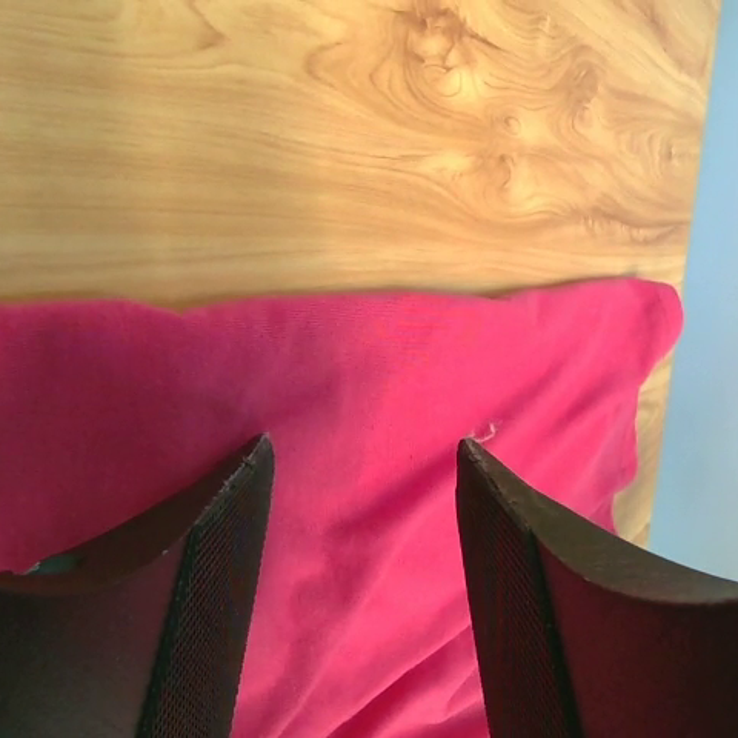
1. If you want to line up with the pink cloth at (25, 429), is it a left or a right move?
Left, judging by the image.
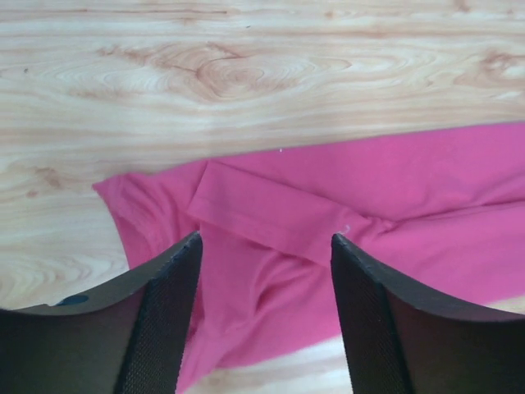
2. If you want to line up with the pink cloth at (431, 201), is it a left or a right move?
Right, judging by the image.
